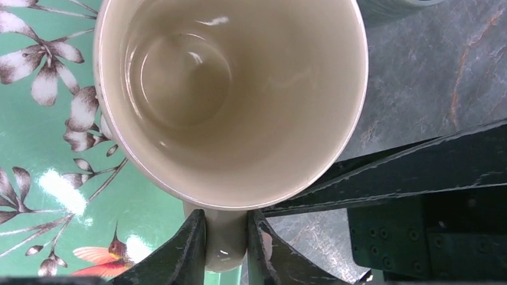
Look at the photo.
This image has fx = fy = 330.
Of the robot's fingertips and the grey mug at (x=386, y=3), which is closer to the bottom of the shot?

the robot's fingertips

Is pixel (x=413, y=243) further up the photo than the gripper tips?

no

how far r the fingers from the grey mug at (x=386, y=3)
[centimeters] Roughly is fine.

~16 cm

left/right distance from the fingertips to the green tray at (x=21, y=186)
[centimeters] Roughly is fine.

left 14 cm

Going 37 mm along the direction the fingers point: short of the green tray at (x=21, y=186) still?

yes

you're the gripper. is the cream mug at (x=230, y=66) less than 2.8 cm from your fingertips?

no

